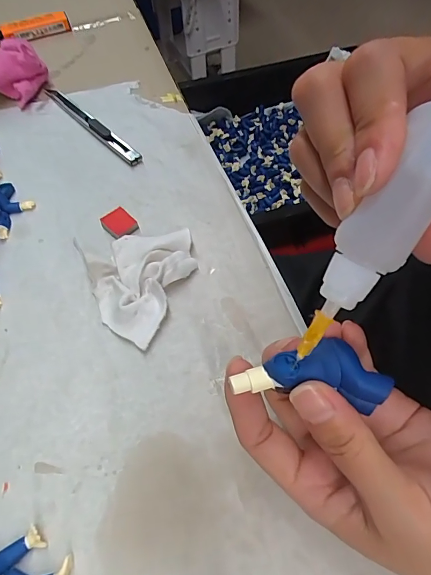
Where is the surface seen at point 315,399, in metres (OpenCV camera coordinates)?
(0.036, 0.040, 0.141)

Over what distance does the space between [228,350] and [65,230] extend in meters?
0.147

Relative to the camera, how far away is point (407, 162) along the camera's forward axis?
114 millimetres

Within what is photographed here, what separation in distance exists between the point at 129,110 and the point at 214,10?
0.932 metres

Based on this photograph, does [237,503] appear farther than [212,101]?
No

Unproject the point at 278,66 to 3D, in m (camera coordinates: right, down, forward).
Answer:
(0.104, -0.363, 0.651)

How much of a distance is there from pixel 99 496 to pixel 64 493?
1.8 centimetres

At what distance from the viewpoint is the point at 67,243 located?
0.904 ft

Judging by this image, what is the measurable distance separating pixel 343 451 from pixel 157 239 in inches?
6.66

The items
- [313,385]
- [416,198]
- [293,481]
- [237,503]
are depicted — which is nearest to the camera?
[416,198]

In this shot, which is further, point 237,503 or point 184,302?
point 184,302

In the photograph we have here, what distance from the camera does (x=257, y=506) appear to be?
0.189 metres

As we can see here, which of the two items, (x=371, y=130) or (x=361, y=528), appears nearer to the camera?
(x=371, y=130)

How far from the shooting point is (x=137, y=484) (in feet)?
0.640

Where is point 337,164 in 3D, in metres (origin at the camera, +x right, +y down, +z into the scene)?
(0.040, -0.041, 0.132)

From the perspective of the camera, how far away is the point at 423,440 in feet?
0.545

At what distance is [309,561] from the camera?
6.96 inches

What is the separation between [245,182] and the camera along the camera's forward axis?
611 mm

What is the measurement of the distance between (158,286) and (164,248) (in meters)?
0.032

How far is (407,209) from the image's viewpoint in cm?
11.7

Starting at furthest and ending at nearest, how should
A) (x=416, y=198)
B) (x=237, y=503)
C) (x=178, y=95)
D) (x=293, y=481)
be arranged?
1. (x=178, y=95)
2. (x=237, y=503)
3. (x=293, y=481)
4. (x=416, y=198)

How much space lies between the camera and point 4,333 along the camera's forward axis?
241 mm

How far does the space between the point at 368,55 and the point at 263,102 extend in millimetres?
609
